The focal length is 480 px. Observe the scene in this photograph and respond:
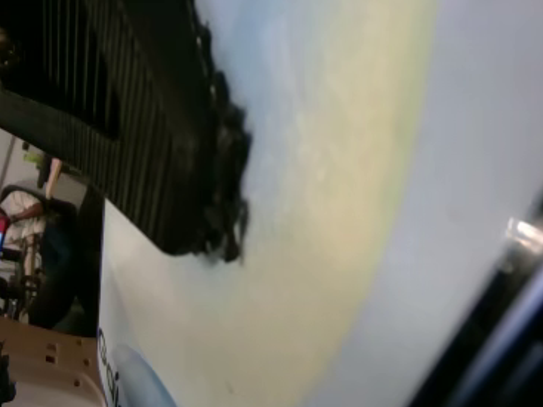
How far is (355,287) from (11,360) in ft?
1.20

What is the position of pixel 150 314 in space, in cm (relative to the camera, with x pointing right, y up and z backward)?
(-2.1, -1.9, -8.4)

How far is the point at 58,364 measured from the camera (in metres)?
0.36

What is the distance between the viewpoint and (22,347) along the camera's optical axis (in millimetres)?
344

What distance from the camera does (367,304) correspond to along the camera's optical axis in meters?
0.04

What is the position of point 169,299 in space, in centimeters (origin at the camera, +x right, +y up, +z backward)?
(-1.6, -1.5, -7.7)

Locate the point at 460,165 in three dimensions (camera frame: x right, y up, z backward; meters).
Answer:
(0.014, 0.003, -0.035)

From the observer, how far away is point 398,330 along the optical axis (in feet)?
0.14

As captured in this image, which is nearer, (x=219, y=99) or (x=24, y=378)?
(x=219, y=99)

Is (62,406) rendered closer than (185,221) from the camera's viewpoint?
No

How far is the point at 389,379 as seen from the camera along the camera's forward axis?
0.04m

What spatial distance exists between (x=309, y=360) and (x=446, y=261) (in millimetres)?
21

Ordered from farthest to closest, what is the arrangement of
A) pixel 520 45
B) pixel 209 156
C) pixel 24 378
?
pixel 24 378 > pixel 209 156 > pixel 520 45

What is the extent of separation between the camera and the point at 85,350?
38.1 centimetres

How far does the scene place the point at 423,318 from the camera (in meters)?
0.04

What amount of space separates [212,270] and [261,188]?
0.053ft

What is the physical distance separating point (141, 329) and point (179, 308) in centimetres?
1.8

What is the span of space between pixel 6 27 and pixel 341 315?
7.7 centimetres

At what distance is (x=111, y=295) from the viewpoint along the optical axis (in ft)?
0.33

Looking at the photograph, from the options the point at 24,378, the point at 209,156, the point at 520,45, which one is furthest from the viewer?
the point at 24,378

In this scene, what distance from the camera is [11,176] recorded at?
3502mm

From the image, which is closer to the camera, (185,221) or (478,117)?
(478,117)

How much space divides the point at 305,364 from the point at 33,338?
1.190ft
